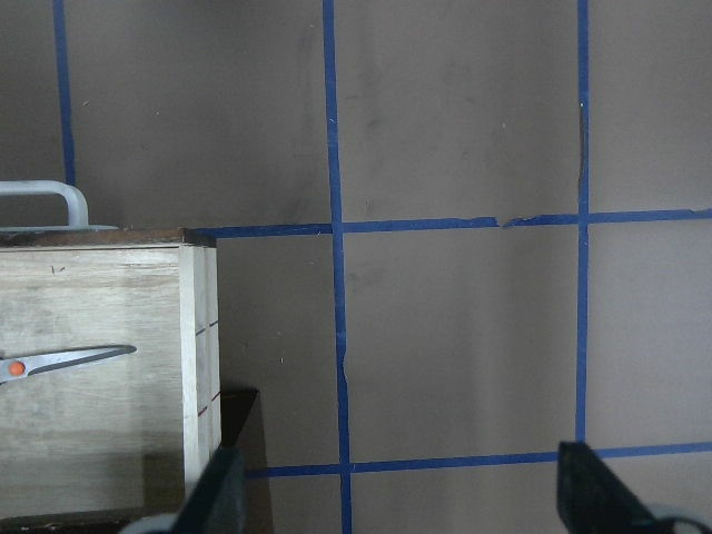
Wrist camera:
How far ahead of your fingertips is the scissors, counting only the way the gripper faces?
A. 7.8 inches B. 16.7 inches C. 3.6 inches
A. 7.8 inches
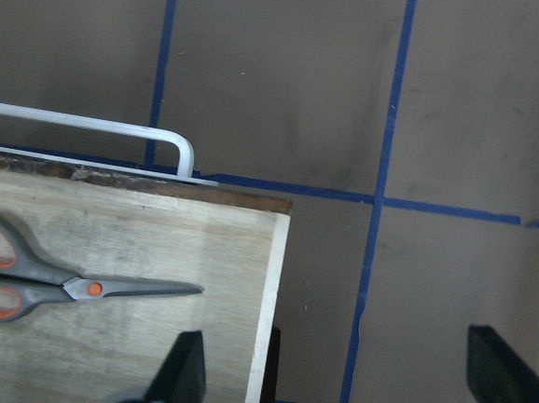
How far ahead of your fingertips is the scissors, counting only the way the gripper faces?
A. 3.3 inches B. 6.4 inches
B. 6.4 inches
